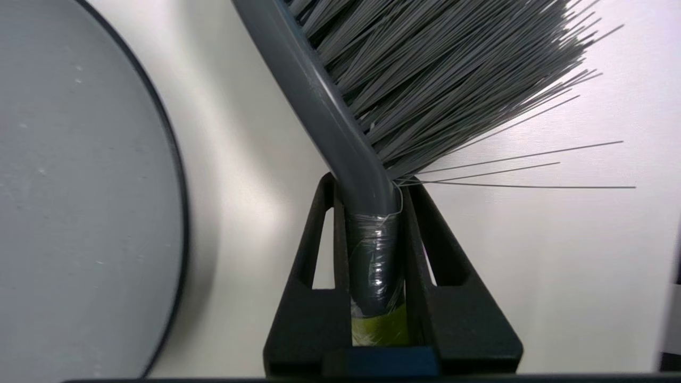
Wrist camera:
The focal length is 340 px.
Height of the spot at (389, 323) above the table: 0.05 m
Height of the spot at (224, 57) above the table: 0.00 m
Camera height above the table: 0.15 m
